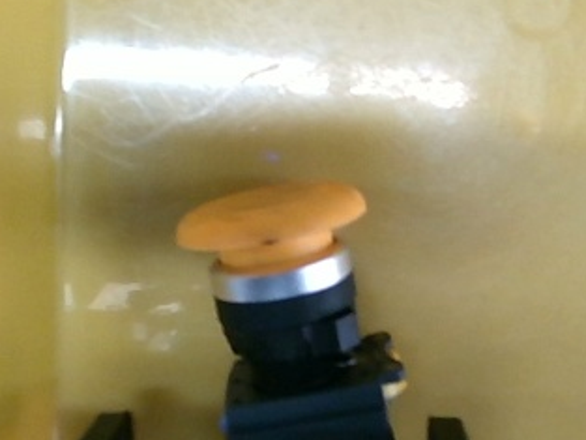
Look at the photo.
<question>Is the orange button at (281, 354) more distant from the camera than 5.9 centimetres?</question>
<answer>Yes.</answer>
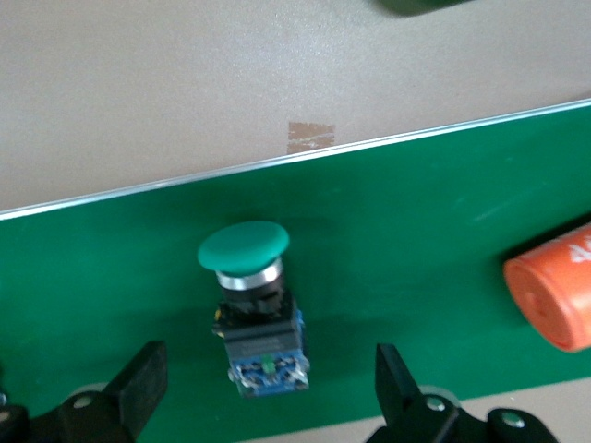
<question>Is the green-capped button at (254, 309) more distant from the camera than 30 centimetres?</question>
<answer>No.</answer>
